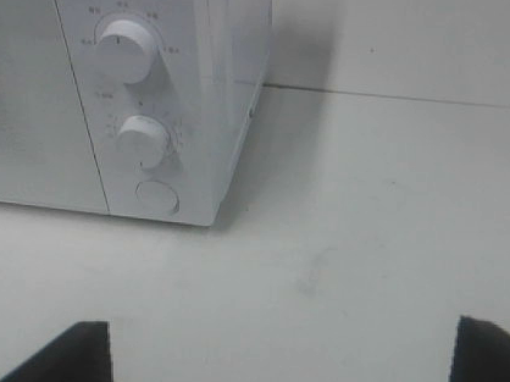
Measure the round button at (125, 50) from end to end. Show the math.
Physical span: about 4.2 cm
Opposite edges: (112, 78), (141, 21)
Span in pixels = sqrt((141 - 112)^2 + (78 - 21)^2) = 64 px
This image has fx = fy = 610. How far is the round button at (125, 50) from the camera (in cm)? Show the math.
Distance from the camera = focal length * physical span / span in pixels = 610 * 4.2 / 64 = 40.0 cm
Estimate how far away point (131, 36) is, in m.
0.387
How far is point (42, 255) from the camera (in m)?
0.519
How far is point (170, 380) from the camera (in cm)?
43.5
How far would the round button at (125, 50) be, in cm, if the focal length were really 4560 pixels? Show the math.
Distance from the camera = focal length * physical span / span in pixels = 4560 * 4.2 / 64 = 299.2 cm
